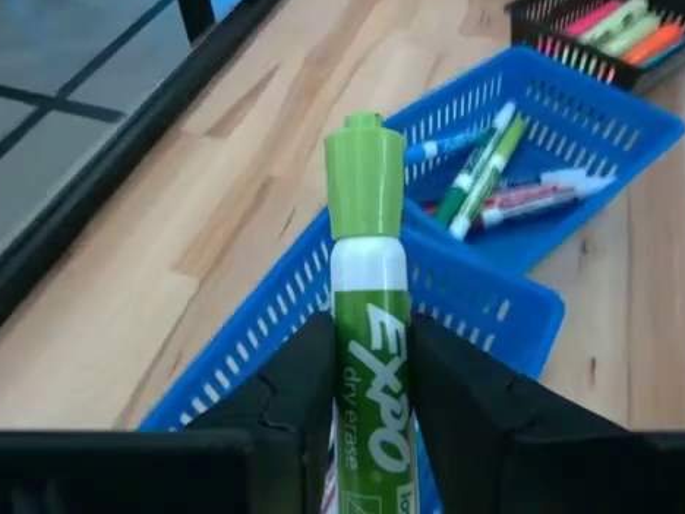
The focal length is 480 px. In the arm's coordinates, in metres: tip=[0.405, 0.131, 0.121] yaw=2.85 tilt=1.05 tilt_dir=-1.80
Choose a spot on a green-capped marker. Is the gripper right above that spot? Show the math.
Green-capped marker: pixel (365, 281)
Spot straight below the gripper: (374, 337)
Offset right in the picture ≈ -0.001 m
Offset up in the picture ≈ 0.002 m
Picture right, in the arm's axes = (cos(yaw), sin(yaw)) = (cos(2.85), sin(2.85)) = (-0.958, 0.287)
Picture up, in the arm's axes = (-sin(yaw), cos(yaw)) = (-0.287, -0.958)
Move = offset right * picture right + offset up * picture up = -0.001 * (-0.958, 0.287) + 0.002 * (-0.287, -0.958) = (0.000, -0.002) m
New position = tip + move = (0.405, 0.131) + (0.000, -0.002) = (0.405, 0.129) m
Distance to move = sqrt(0.000^2 + (-0.002)^2) = 0.002 m
Lined up (within 0.02 m)? 0.002 < 0.02, so yes
